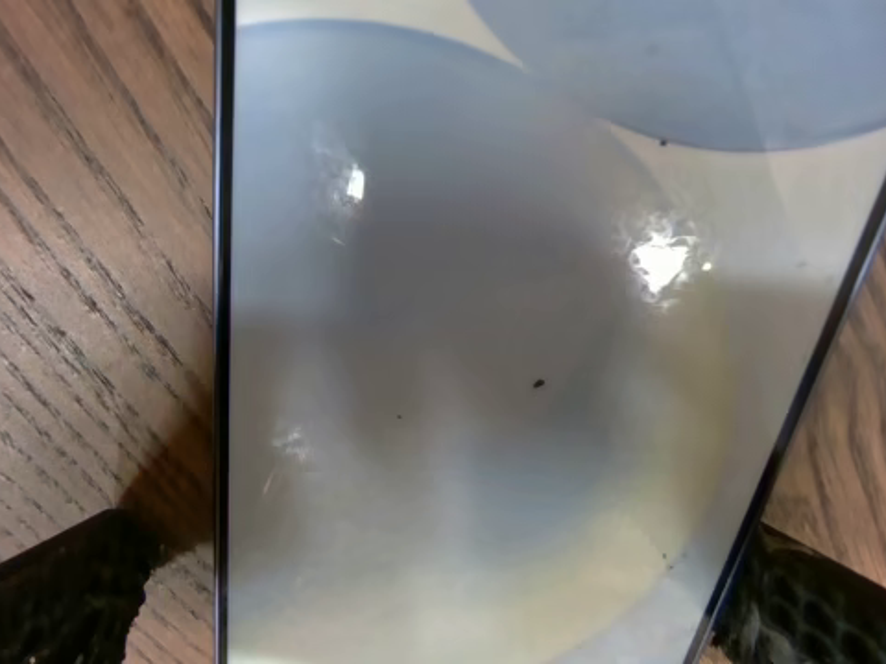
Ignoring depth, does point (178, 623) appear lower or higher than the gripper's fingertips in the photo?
lower
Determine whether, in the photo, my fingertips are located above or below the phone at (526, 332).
below
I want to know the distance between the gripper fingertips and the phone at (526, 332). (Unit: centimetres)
3.8 cm
